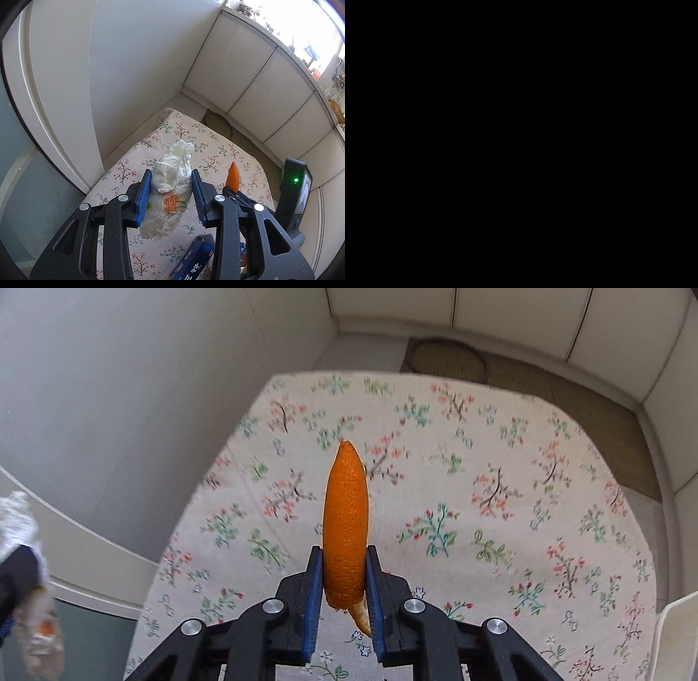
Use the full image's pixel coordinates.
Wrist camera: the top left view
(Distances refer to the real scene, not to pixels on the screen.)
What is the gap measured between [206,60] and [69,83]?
0.886 meters

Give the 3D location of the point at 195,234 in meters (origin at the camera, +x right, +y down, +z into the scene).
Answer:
(0.053, 0.220, 0.252)

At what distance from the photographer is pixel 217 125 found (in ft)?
3.113

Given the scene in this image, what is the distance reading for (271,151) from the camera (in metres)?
0.920

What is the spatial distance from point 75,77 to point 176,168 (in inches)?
5.00

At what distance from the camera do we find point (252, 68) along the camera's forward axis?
2.075 ft

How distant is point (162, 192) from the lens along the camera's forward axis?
103 millimetres

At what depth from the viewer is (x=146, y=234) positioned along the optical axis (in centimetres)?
10.6

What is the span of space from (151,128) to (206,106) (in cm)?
53.3

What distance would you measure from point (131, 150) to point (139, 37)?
302mm

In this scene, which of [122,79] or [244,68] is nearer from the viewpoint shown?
[122,79]

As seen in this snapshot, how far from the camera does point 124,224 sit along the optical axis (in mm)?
61

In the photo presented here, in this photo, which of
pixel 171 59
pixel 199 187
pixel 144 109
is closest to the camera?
pixel 199 187

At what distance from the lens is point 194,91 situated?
0.960 m

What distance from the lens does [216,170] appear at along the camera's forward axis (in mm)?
368

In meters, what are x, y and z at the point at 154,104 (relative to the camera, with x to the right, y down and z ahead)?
(-0.095, -0.198, 0.697)

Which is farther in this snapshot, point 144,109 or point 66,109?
point 144,109
